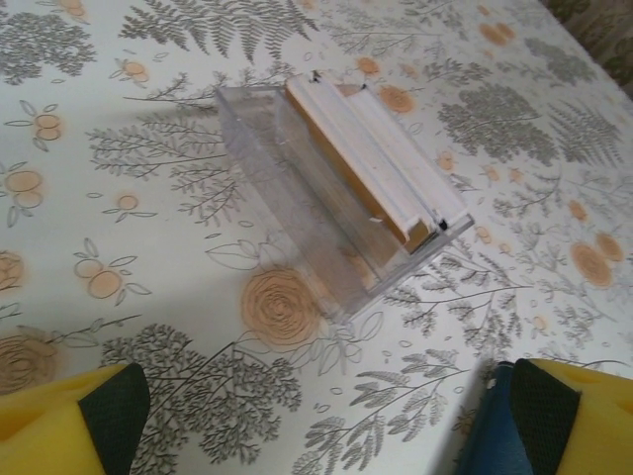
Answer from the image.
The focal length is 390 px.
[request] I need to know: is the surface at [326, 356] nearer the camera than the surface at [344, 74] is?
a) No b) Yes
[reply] b
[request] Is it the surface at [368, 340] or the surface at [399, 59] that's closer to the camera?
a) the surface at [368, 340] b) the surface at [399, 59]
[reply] a
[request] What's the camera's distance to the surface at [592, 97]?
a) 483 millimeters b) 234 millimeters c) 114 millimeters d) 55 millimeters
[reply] a
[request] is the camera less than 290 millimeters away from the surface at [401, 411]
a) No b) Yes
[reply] b
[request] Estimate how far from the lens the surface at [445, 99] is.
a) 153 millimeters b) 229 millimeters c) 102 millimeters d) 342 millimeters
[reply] d
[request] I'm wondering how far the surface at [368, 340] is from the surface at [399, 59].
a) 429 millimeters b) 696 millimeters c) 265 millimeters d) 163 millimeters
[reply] c
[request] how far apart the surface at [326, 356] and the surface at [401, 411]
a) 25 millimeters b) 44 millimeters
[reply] b
